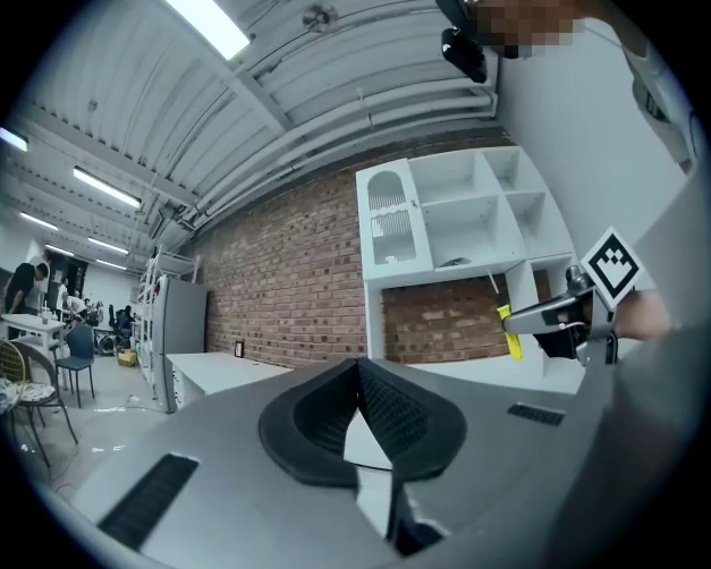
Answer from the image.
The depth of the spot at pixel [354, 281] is 1.13 metres.
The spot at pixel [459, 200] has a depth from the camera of 0.67 metres.
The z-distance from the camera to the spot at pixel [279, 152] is 1.34 metres.
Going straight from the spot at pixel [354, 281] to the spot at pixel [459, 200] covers 0.77 metres.
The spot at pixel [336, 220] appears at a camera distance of 1.27 metres.
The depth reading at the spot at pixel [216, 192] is 1.50 metres.
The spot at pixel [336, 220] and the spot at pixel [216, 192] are 1.58 metres apart.
